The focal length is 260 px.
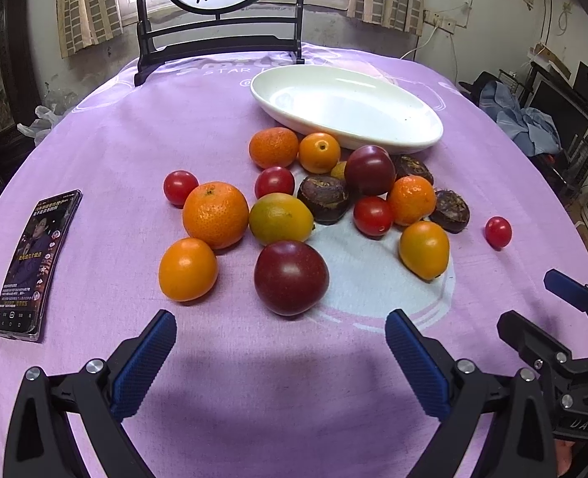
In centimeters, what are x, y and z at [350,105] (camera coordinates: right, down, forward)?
(8.2, -18.9, 32.3)

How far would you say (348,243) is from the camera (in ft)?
0.602

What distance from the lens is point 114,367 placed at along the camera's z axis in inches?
2.40

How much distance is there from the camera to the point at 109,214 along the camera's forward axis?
7.18 inches

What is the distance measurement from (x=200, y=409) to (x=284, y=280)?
8.7cm

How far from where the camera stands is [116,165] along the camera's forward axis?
0.722ft

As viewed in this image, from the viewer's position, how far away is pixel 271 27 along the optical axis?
0.837 meters

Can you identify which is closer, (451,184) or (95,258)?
(95,258)

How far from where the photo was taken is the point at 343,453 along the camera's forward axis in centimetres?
10.0

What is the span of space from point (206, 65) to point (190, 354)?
52.7cm

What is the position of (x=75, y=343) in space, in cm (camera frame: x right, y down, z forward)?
(-14.8, 7.1, 11.5)

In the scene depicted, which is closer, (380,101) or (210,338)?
(210,338)

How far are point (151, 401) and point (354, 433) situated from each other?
0.378ft

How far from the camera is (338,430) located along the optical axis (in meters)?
0.108

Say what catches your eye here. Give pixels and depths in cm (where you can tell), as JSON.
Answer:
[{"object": "phone", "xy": [35, 258]}, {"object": "purple tablecloth", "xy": [242, 383], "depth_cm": 12.1}, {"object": "white oval dish", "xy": [408, 133], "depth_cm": 29.5}]

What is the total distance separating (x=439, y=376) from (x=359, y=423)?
7.4 cm

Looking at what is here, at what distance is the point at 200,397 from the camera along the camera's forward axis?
11.3 centimetres

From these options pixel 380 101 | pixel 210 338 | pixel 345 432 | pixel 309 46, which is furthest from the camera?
pixel 309 46
